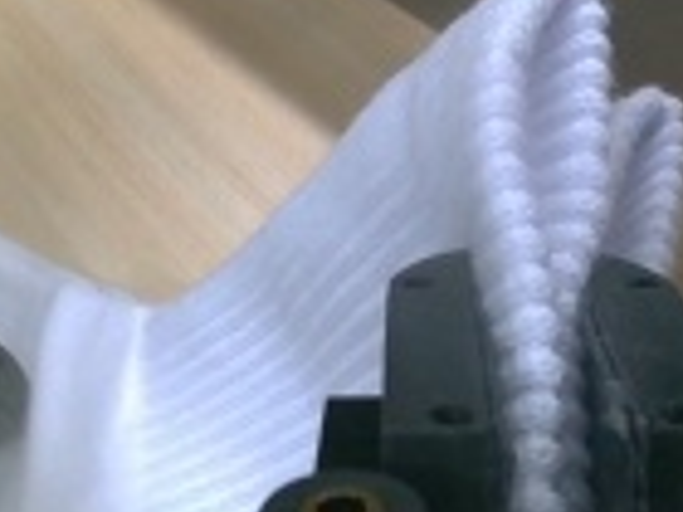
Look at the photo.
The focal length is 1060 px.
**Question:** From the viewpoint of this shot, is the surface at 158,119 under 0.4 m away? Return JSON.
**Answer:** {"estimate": true}

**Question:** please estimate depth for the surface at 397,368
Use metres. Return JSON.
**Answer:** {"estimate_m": 0.084}

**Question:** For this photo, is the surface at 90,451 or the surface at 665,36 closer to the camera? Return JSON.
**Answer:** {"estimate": "surface at 665,36"}

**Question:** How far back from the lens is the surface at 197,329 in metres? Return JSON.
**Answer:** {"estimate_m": 0.182}

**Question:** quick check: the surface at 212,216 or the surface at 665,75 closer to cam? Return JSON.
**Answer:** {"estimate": "surface at 665,75"}

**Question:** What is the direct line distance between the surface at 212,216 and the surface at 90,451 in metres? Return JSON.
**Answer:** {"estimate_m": 0.052}

